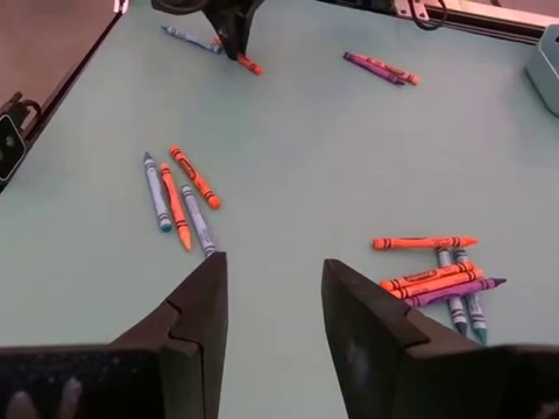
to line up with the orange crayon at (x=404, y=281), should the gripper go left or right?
right
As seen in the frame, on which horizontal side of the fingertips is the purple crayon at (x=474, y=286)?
right
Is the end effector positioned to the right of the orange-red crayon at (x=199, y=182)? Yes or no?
Yes
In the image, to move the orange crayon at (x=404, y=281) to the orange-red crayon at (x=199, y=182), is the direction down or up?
up
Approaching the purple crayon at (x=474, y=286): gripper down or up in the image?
down
